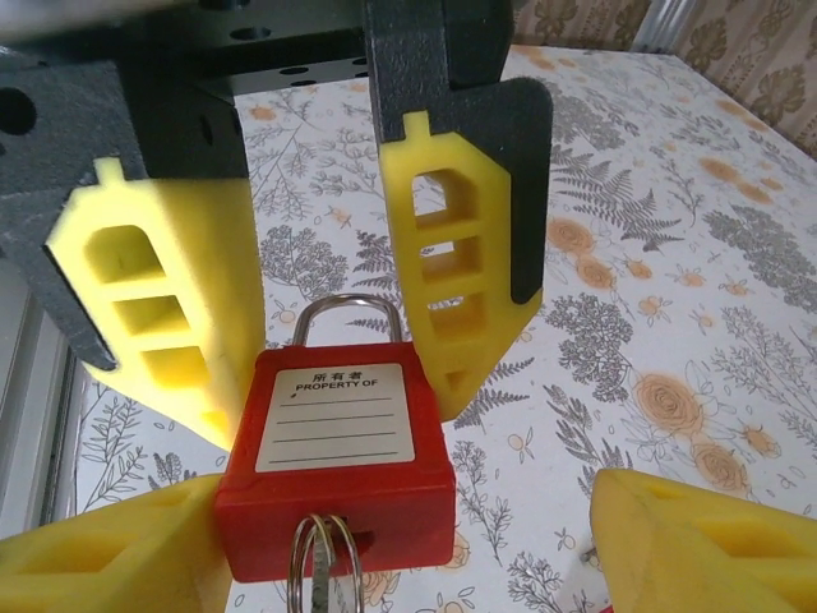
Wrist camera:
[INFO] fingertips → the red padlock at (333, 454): 0.02 meters
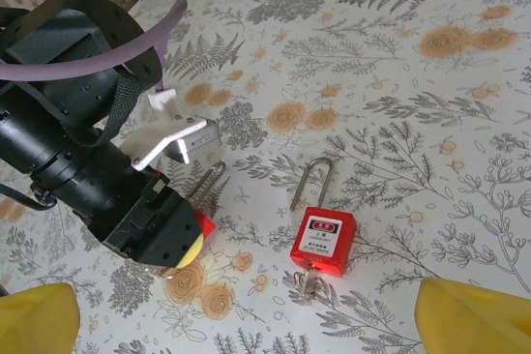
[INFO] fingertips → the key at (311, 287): 0.21 meters
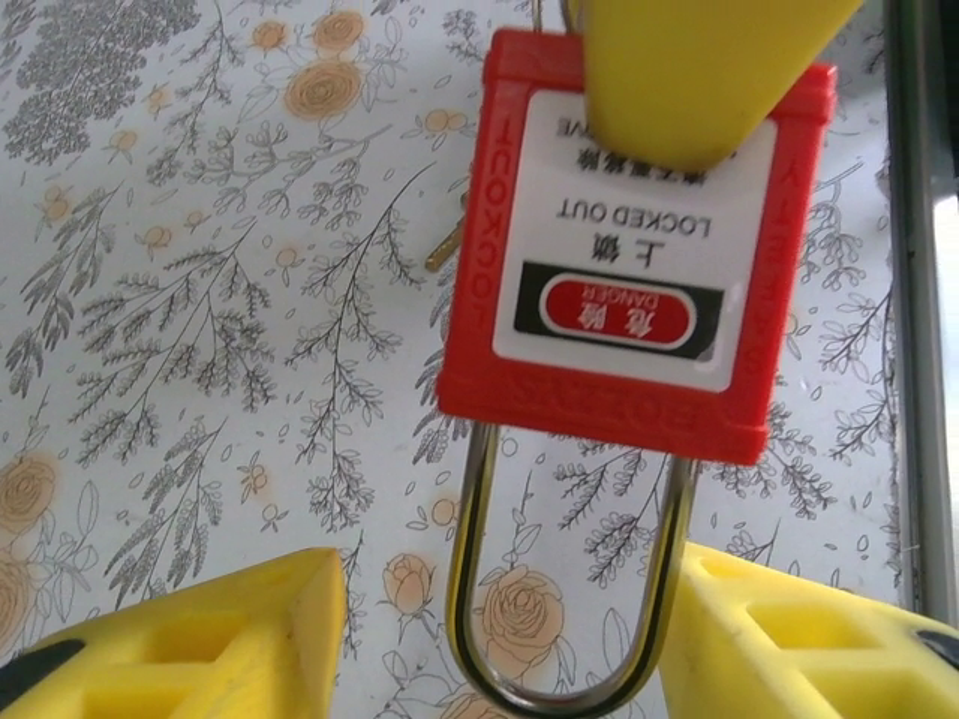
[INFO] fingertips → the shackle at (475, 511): 0.02 meters
